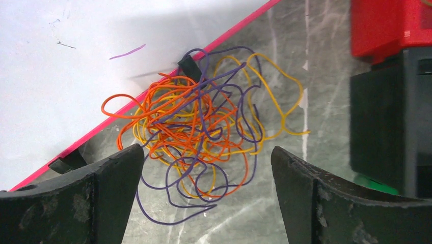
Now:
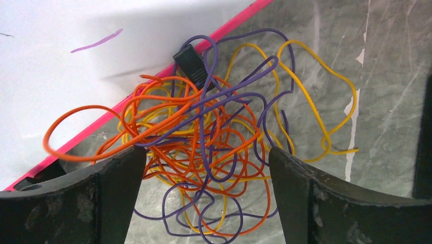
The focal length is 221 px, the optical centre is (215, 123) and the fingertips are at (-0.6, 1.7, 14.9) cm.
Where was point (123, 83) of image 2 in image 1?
[141, 82]
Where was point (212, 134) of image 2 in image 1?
[204, 121]
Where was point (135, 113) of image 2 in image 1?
[149, 103]
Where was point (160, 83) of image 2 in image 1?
[168, 81]
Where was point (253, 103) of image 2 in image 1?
[233, 99]
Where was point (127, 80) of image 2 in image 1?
[144, 79]
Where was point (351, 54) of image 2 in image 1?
[299, 63]
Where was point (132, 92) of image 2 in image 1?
[147, 88]
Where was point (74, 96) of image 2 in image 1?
[107, 91]
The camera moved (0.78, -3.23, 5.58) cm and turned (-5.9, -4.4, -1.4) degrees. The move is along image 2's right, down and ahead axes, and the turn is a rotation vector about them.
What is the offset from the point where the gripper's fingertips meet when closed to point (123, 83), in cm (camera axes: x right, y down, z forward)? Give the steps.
Same point in image 1: (141, 82)
Lens distortion: small
Corrected for the turn = (141, 82) rotated by (5.9, 4.4, 1.4) degrees = (159, 58)
Parallax in x = 159 - 123 = 36 px
Pixels from centre = 159 - 215 = -56 px
Depth = (focal length * move right - pixels from centre * move ahead) / parallax = (221 * 0.78 - (-56) * 5.58) / 36 = (172.38 - (-312.48)) / 36 = 484.86 / 36 = 13.5 cm
Right of the camera = (x - centre x) * depth / focal length = (123 - 215) * 13.5 / 221 = -5.6 cm
Down from the camera = (y - centre y) * depth / focal length = (83 - 123) * 13.5 / 221 = -2.4 cm
From the fingertips = (right, down, depth) - fingertips = (-5.6, -2.4, 13.5) - (-0.6, 1.7, 14.9) = (-5.0, -4.1, -1.4) cm
Would closing now pinch that exact spot? no
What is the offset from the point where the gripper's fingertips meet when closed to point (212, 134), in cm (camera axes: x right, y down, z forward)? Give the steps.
Same point in image 1: (204, 121)
Lens distortion: small
Corrected for the turn = (204, 121) rotated by (5.9, 4.4, 1.4) degrees = (221, 98)
Parallax in y = 98 - 134 = -36 px
Pixels from centre = 98 - 123 = -25 px
Depth = (focal length * move down - pixels from centre * move ahead) / parallax = (221 * (-3.23) - (-25) * 5.58) / (-36) = (-713.83 - (-139.5)) / (-36) = -574.33 / (-36) = 16.0 cm
Right of the camera = (x - centre x) * depth / focal length = (212 - 215) * 16.0 / 221 = -0.2 cm
Down from the camera = (y - centre y) * depth / focal length = (134 - 123) * 16.0 / 221 = 0.8 cm
From the fingertips = (right, down, depth) - fingertips = (-0.2, 0.8, 16.0) - (-0.6, 1.7, 14.9) = (0.4, -0.9, 1.1) cm
Would closing now pinch that exact spot? maybe
